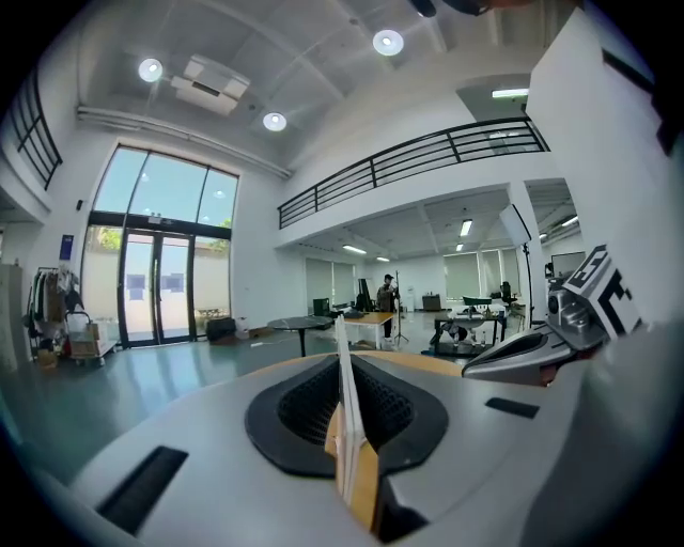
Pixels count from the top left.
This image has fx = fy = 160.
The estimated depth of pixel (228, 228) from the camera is 351 cm.
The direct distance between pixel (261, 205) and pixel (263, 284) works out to 221 cm.
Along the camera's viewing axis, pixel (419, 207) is 259 cm out.
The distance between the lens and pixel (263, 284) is 405 cm.
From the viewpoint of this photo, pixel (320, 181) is 357 cm away.
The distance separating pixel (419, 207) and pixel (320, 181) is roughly 241 cm.
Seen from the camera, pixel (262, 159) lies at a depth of 357 cm.
